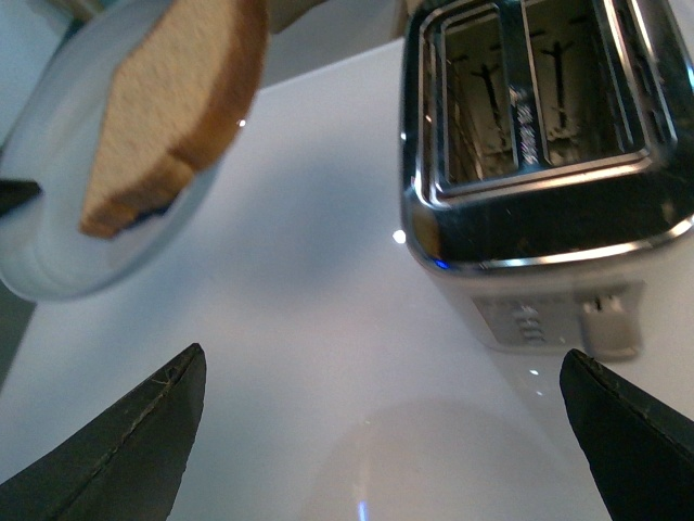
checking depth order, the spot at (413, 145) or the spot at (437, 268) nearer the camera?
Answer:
The spot at (437, 268).
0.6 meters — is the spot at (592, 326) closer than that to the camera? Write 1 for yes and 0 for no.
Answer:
1
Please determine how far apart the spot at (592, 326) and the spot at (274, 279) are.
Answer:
0.365 meters.
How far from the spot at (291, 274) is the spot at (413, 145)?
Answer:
0.289 meters.
